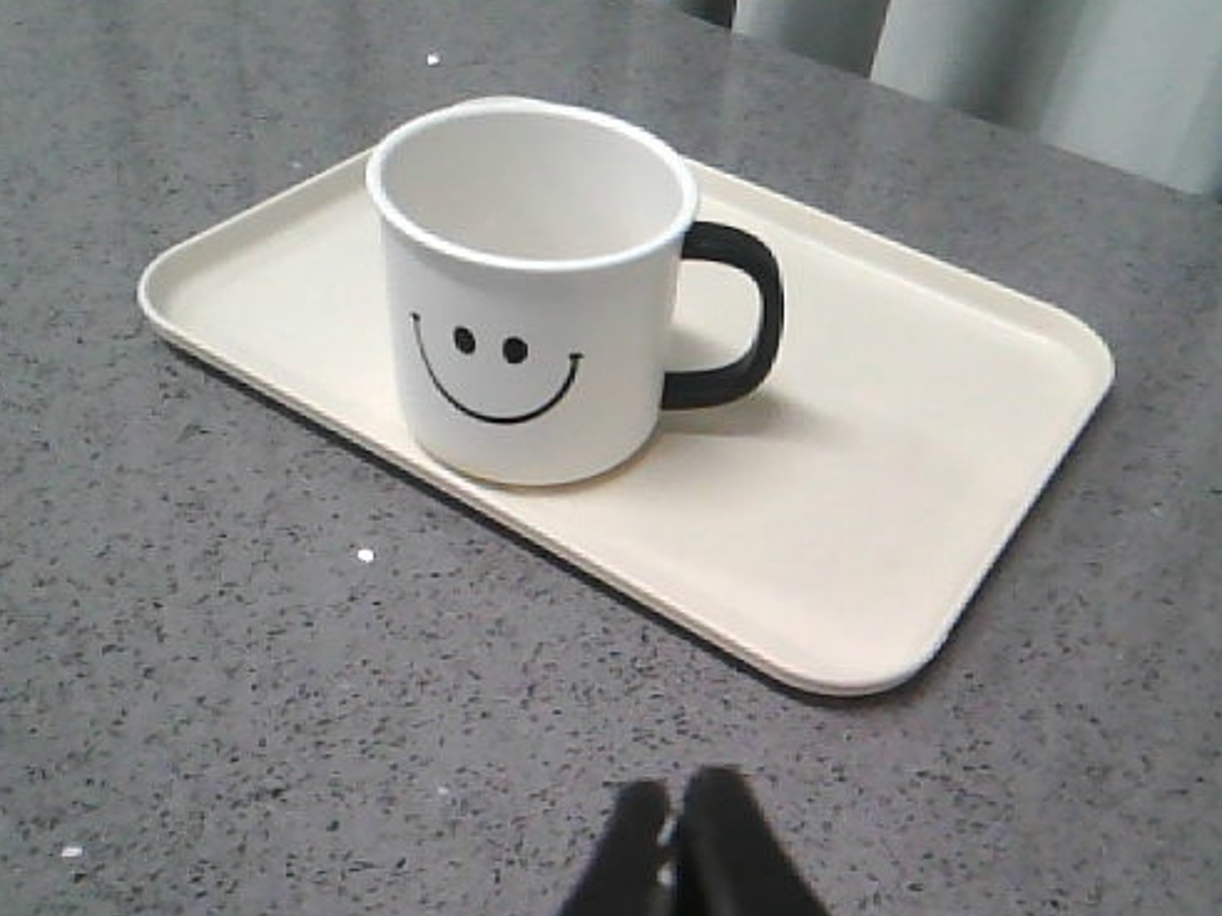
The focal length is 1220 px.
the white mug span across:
11 cm
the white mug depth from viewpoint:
41 cm
